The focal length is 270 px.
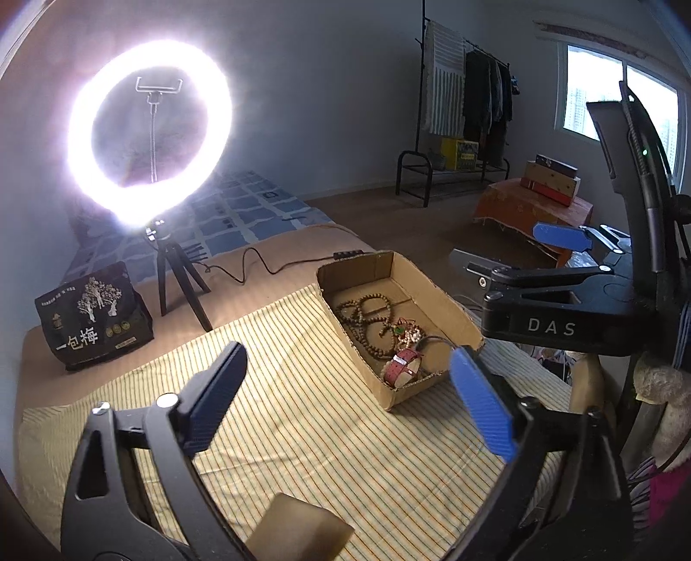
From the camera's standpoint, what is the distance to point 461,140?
190.0 centimetres

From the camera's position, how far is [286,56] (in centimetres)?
127.6

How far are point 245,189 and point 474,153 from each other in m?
1.943

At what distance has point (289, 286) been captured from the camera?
0.527 metres

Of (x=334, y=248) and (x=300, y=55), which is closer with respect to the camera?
(x=334, y=248)

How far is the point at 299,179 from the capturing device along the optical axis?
182.6 cm

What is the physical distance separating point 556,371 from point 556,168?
59.34 inches

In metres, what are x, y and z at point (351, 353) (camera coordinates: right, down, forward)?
(0.008, 0.110, 0.351)

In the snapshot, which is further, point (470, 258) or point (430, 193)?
point (430, 193)

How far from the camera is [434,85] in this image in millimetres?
1503

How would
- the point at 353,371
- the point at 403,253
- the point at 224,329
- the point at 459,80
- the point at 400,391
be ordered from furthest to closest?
the point at 459,80 > the point at 403,253 > the point at 224,329 > the point at 353,371 > the point at 400,391

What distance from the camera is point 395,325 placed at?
0.420 meters

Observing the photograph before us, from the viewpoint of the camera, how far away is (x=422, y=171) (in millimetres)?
1807

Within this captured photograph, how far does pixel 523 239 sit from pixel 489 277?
5.545 feet

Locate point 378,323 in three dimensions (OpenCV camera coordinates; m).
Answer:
(0.055, 0.085, 0.437)

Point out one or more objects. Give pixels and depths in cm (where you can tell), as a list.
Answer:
- watch [404, 367]
- tan block [298, 529]
- beads [367, 315]: 44.8 cm

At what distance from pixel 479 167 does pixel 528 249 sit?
4.841ft

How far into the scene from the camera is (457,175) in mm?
2474
